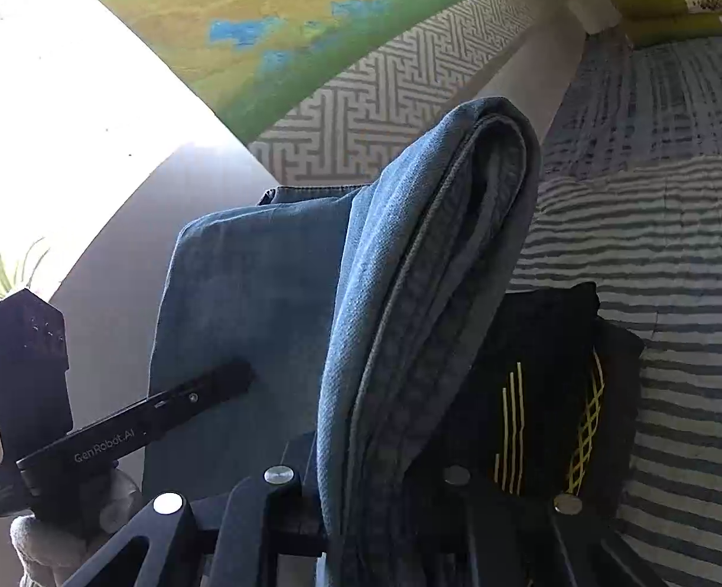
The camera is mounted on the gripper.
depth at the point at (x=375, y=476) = 0.076 m
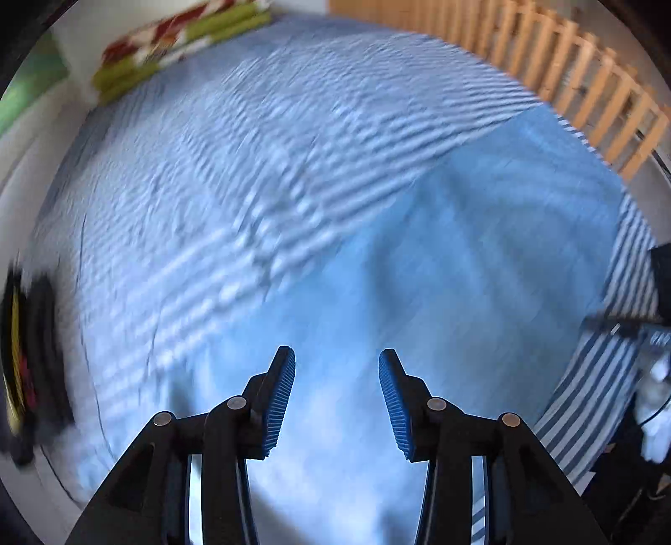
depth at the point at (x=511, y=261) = 0.188 m
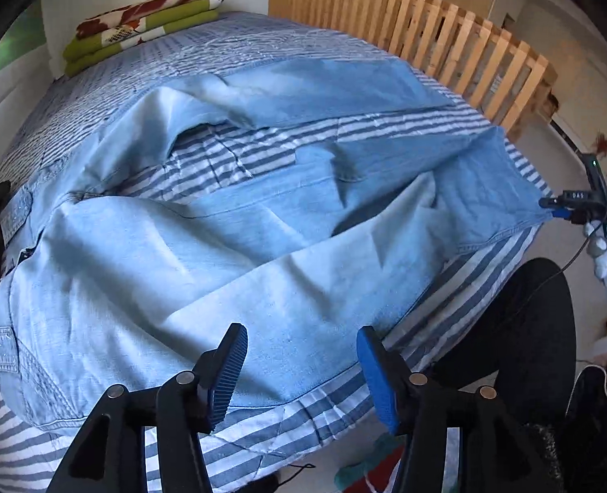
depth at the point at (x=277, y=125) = 0.296 m
